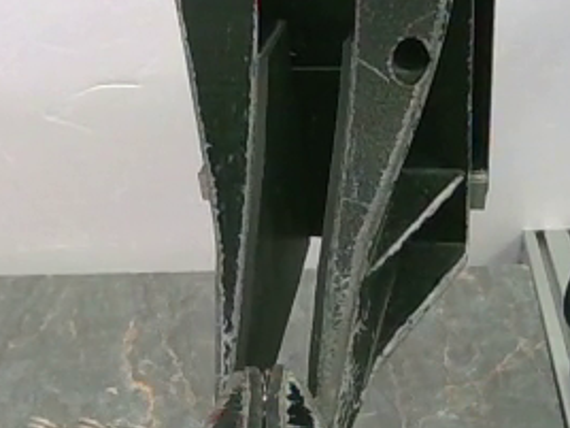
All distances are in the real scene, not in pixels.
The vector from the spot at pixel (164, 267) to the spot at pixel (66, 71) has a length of 20.8 centimeters.
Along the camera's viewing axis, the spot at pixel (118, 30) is 73.9 centimeters out.
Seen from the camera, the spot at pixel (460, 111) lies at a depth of 19.8 centimeters.
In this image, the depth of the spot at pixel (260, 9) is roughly 18.4 centimeters.
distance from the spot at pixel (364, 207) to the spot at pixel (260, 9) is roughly 5.0 centimeters
